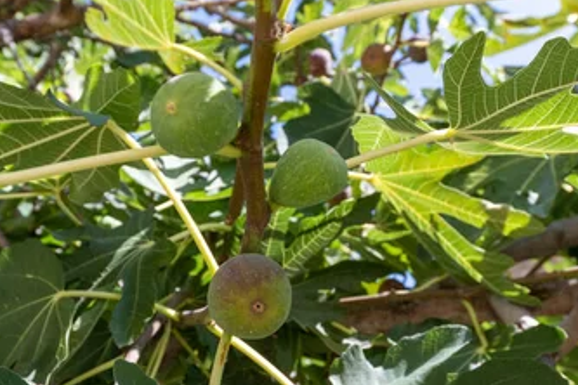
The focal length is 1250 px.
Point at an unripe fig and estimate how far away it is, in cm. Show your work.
Position in the image: (195, 115)
Opposite edges: (151, 120), (240, 110)
Apparent span = sqrt((240 - 151)**2 + (120 - 110)**2) = 90 px
Physical span ~ 3.8 cm
Depth = focal length * physical span / apparent span = 1250 * 3.8 / 90 = 52.8 cm
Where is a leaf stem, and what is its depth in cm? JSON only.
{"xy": [429, 4], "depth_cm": 52.3}
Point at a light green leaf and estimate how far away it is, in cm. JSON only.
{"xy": [0, 120], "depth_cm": 59.7}
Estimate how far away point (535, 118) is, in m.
0.573
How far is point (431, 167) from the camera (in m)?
0.684
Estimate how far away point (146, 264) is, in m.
0.667
